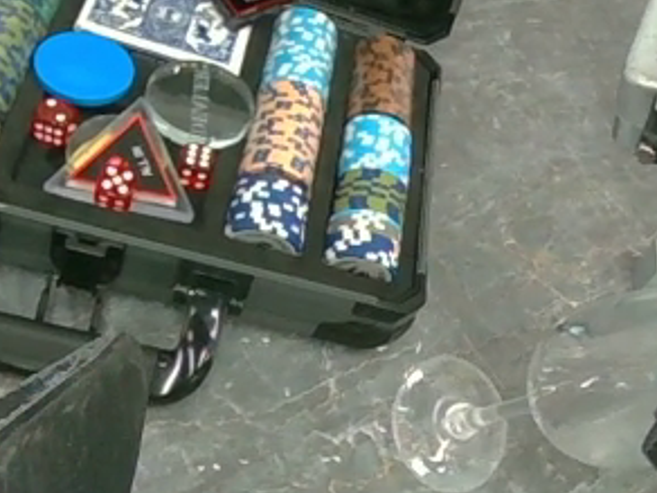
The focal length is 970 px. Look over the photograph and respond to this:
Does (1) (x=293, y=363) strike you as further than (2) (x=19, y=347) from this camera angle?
Yes

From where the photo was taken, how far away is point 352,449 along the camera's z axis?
0.501 metres

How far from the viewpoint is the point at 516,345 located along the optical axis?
570 mm

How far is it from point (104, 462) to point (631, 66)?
0.157 meters

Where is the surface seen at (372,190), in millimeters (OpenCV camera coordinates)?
(25, -30, 521)

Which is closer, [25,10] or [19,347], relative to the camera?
[19,347]

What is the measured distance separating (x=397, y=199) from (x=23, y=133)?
0.625 feet

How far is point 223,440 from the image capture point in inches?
19.16

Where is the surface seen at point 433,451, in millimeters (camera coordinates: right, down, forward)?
(57, 109, 513)

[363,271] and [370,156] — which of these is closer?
[363,271]

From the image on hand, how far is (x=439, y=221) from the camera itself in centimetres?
61.4

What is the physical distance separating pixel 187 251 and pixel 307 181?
7.7 cm

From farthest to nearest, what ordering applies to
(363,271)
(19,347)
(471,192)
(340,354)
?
(471,192), (340,354), (363,271), (19,347)

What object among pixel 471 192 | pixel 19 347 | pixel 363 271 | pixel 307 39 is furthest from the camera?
pixel 471 192

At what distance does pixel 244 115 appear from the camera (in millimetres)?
535

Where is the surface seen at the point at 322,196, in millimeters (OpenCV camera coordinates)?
(-1, -26, 526)

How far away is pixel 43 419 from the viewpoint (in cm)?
11.6

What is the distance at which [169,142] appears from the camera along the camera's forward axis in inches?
20.34

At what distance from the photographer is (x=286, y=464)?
0.487 meters

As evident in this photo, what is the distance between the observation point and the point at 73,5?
55.7cm

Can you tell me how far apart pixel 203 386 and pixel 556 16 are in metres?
0.460

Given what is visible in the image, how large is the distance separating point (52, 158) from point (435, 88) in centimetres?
23.6

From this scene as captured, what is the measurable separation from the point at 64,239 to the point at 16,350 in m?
0.055
